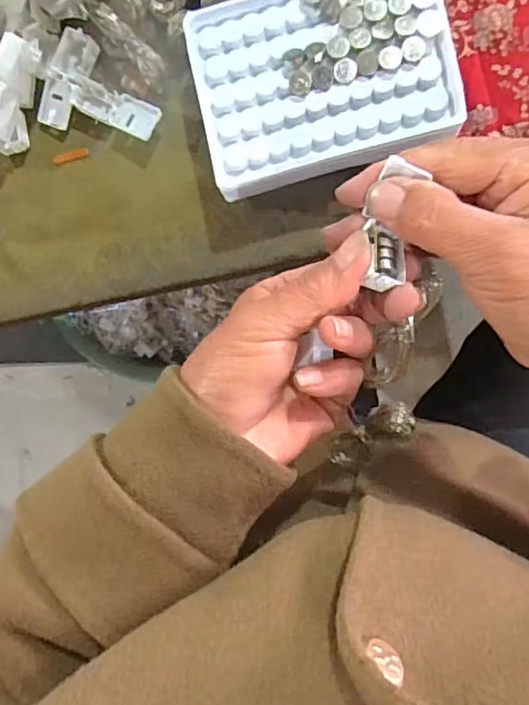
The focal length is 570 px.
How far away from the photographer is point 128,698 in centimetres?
17.2

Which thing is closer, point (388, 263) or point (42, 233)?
point (388, 263)

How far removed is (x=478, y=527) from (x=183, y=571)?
0.184 m

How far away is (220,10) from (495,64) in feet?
0.477

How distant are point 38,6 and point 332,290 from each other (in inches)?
10.07

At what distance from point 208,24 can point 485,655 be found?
315 mm

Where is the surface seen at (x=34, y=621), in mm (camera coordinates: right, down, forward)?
(-96, 113, 238)

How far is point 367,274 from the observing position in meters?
0.227

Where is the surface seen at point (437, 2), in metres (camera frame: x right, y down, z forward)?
(0.084, -0.170, 0.277)

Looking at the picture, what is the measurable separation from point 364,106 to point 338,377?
14.2 cm

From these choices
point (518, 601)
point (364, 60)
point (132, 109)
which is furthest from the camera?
point (132, 109)

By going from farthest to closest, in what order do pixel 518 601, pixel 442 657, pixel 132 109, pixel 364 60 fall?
pixel 132 109 → pixel 364 60 → pixel 518 601 → pixel 442 657

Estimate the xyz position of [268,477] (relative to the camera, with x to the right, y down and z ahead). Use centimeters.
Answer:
(0.2, 5.4, 24.4)

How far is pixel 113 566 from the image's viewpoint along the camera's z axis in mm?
235

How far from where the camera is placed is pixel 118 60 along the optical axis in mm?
331

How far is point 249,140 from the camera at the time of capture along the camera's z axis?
30.0 centimetres

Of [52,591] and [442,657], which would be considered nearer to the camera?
[442,657]

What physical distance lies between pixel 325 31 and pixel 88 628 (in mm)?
301

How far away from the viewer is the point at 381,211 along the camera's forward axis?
0.756 ft

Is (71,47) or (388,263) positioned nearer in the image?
(388,263)

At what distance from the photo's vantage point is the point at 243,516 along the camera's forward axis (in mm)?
253

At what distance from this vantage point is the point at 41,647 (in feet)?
0.791

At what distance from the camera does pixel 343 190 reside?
0.240 meters
